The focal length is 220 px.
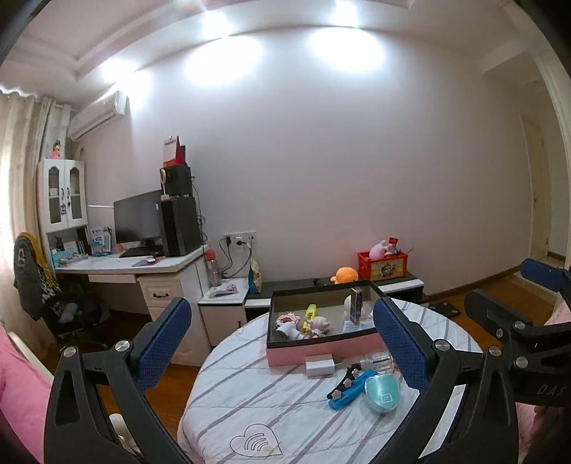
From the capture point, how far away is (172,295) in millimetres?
1097

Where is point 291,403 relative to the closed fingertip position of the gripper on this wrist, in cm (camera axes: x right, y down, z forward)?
(1.7, 22.2, 13.3)

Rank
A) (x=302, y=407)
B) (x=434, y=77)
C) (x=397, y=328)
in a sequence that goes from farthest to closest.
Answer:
(x=434, y=77), (x=302, y=407), (x=397, y=328)

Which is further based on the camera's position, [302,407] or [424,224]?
[424,224]

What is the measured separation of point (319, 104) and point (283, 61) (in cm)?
48.6

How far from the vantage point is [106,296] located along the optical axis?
5.921 ft

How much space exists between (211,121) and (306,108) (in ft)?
2.346

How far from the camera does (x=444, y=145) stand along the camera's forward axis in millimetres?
1390

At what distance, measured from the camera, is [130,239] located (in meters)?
1.452

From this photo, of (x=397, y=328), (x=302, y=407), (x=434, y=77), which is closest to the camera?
(x=397, y=328)

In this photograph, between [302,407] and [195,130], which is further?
[195,130]

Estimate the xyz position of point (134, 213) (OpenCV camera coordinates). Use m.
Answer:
(-1.128, -0.166, 1.424)

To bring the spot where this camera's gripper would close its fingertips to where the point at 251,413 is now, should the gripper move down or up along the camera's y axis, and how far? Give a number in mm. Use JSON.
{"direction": "down", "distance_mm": 231}

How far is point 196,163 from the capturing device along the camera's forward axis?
1.510 metres

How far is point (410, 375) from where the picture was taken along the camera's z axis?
0.062 m

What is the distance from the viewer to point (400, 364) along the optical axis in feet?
0.235

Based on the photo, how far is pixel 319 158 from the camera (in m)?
1.469

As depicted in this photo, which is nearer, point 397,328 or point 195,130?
point 397,328

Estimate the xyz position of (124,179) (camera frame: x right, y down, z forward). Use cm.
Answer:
(-138.5, -49.0, 155.5)

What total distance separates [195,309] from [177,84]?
179.1 centimetres

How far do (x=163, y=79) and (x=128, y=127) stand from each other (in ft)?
1.773

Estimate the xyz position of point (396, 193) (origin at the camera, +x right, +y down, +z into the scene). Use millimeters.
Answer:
(883, -314, 1481)

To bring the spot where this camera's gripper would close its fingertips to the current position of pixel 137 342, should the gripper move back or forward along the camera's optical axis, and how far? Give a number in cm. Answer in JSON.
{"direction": "back", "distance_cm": 6.4}

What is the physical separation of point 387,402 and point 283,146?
5.004ft

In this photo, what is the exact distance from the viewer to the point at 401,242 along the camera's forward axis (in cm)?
153.4

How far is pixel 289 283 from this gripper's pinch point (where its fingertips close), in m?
1.434

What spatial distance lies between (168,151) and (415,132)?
1.873 m
